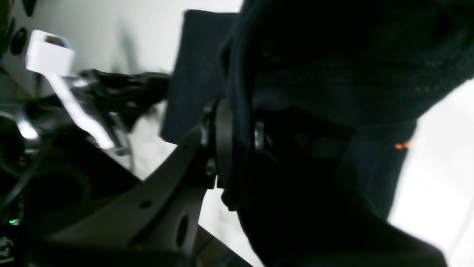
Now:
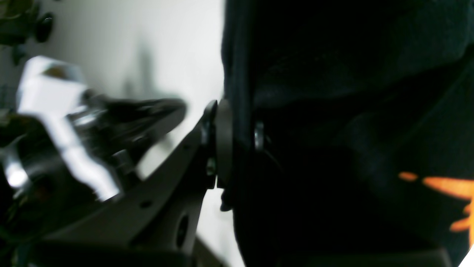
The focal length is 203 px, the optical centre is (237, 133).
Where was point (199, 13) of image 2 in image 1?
[170, 3]
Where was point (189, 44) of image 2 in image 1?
[163, 28]
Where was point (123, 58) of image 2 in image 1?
[108, 43]
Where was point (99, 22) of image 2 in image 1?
[85, 12]
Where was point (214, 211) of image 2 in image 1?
hidden
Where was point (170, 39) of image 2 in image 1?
[148, 25]
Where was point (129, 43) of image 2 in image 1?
[113, 30]
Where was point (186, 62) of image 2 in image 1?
[161, 43]
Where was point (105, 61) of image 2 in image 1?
[92, 47]
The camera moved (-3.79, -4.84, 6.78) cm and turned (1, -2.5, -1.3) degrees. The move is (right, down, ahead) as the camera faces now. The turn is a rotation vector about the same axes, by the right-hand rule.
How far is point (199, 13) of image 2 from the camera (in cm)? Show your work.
Match in image 1: (170, 3)
Lens distortion: small
Without the rotation = (170, 3) rotated by (-1, 2.5, 1.3) degrees = (183, 8)
Parallax in x = 183 - 199 = -16 px
Pixels from centre = 183 - 237 = -54 px
Depth = (focal length × move right - pixels from centre × move ahead) / parallax = (203 × (-3.79) - (-54) × 6.78) / (-16) = (-769.37 - (-366.12)) / (-16) = -403.25 / (-16) = 25.2 cm
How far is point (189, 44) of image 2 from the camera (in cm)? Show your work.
Match in image 1: (163, 28)
Lens distortion: small
Without the rotation = (163, 28) rotated by (-1, 2.5, 1.3) degrees = (176, 32)
Parallax in x = 176 - 189 = -13 px
Pixels from centre = 176 - 237 = -61 px
Depth = (focal length × move right - pixels from centre × move ahead) / parallax = (203 × (-3.79) - (-61) × 6.78) / (-13) = (-769.37 - (-413.58)) / (-13) = -355.79 / (-13) = 27.4 cm
